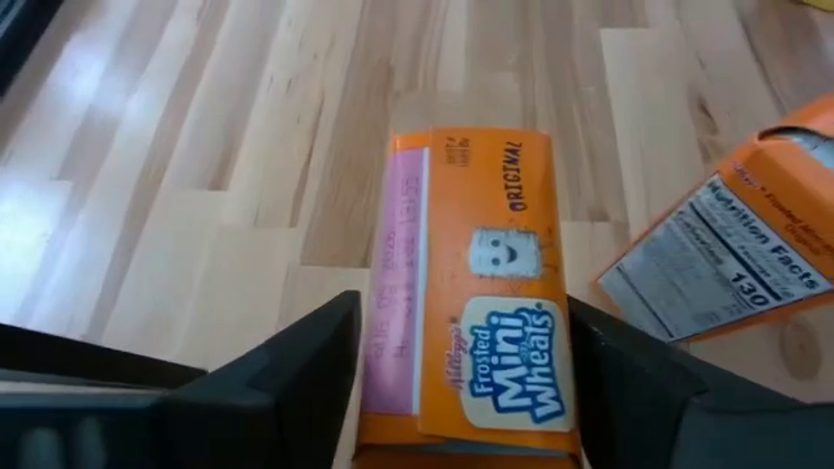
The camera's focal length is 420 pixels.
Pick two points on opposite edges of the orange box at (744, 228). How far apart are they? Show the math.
True size ~ 4.1 cm
Opposite edges: (706, 180), (807, 308)
Apparent size = sqrt((807 - 706)**2 + (308 - 180)**2) = 163 px
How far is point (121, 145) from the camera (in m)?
0.27
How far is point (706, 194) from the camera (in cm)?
11.4
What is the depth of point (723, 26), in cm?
27.1
